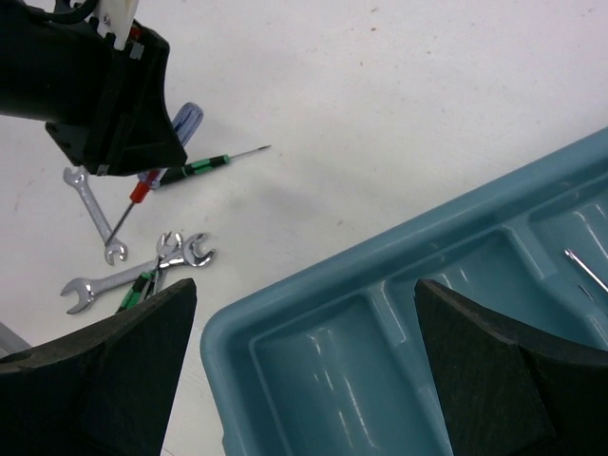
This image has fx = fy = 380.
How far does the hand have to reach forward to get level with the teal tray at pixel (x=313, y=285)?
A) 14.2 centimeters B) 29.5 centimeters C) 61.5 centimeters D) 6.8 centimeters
D
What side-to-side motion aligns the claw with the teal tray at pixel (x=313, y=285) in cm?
Right 0.6 centimeters
